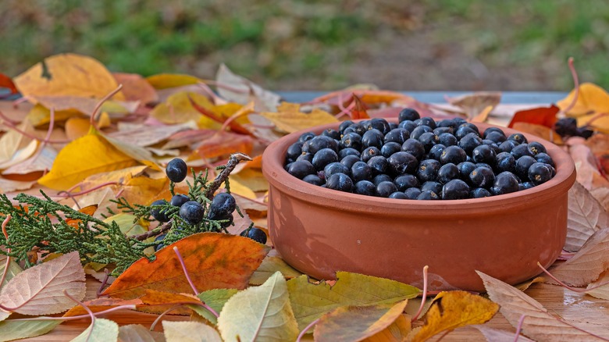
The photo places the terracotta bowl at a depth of 0.484 metres.
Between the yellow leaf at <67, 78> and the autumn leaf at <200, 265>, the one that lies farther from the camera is the yellow leaf.
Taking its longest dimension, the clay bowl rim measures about 0.131 metres.
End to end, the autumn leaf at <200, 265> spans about 0.074 metres.
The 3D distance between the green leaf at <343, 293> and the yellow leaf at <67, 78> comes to 0.384 metres.
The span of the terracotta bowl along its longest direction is 0.129 metres.
